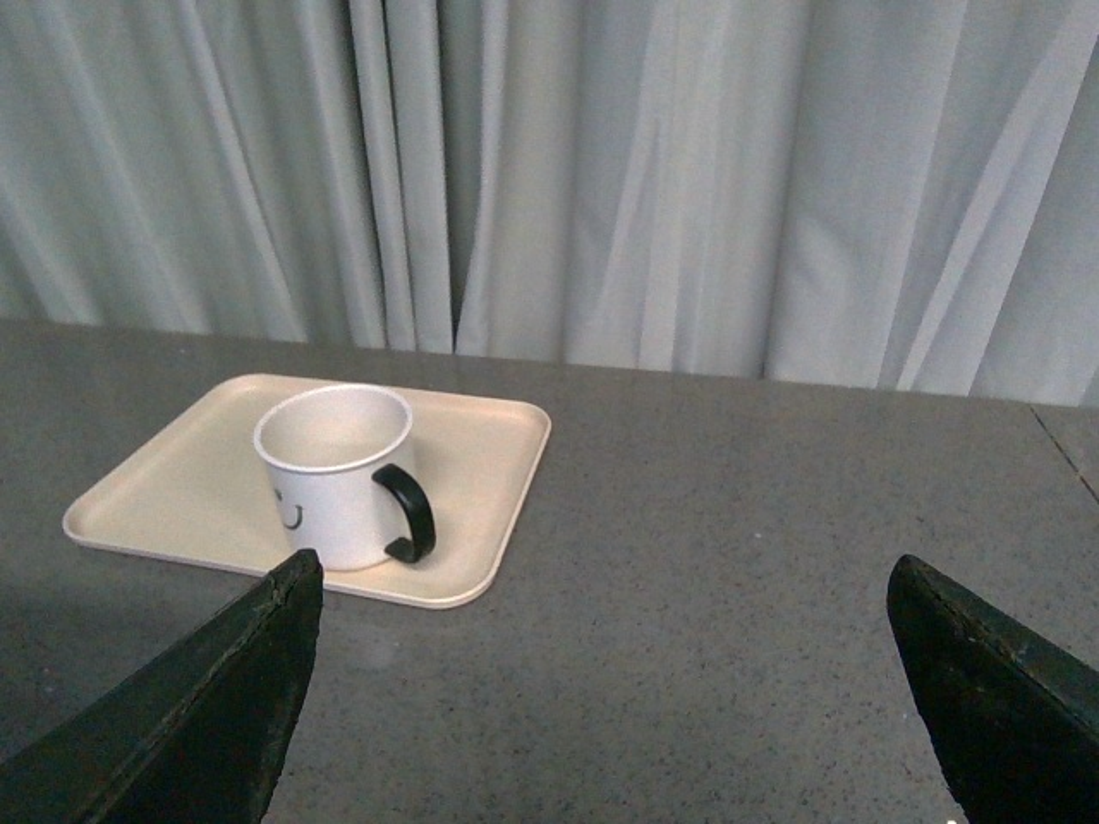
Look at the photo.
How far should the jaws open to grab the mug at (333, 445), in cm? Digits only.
8.3
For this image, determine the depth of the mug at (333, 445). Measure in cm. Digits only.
46.1
